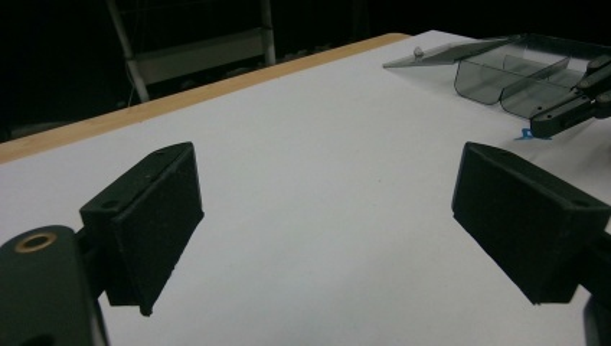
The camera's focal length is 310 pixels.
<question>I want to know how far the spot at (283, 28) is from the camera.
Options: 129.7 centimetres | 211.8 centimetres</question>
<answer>211.8 centimetres</answer>
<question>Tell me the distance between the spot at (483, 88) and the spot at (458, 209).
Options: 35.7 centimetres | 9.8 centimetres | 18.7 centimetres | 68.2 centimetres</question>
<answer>35.7 centimetres</answer>
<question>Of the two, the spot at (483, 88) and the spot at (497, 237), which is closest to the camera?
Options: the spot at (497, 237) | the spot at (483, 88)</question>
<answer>the spot at (497, 237)</answer>
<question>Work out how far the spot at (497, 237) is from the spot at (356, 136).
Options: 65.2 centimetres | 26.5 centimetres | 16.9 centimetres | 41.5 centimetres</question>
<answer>26.5 centimetres</answer>
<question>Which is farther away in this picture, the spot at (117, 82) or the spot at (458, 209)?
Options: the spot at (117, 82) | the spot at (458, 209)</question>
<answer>the spot at (117, 82)</answer>
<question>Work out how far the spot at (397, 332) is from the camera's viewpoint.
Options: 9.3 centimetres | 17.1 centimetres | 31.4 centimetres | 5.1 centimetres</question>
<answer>17.1 centimetres</answer>
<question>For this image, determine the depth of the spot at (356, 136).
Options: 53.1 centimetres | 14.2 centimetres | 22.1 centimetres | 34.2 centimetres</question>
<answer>34.2 centimetres</answer>
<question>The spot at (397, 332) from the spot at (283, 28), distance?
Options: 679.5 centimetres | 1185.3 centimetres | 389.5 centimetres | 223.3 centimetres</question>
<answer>223.3 centimetres</answer>
